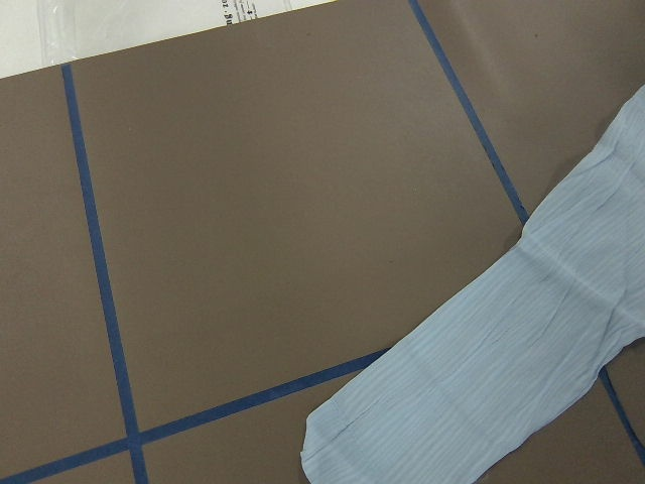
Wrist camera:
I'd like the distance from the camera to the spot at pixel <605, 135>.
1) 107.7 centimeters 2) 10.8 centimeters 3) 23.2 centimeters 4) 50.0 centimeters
4) 50.0 centimeters
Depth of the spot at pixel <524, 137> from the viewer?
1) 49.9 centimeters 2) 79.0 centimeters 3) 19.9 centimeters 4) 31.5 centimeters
1) 49.9 centimeters
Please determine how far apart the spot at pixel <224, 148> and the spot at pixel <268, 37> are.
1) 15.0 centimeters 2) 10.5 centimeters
1) 15.0 centimeters
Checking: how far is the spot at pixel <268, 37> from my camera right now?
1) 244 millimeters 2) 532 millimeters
2) 532 millimeters
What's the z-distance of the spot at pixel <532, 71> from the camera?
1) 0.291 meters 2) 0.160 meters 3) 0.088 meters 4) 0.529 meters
4) 0.529 meters
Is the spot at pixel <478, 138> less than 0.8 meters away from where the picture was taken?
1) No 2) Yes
2) Yes
